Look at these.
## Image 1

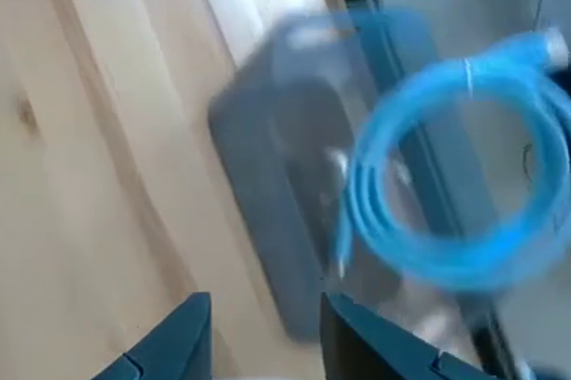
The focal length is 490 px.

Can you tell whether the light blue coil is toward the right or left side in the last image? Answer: Right.
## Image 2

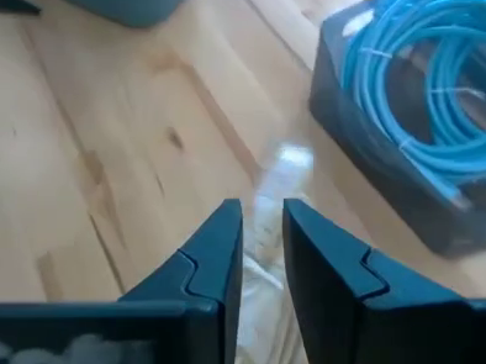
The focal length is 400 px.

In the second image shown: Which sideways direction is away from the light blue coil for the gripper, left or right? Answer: Left.
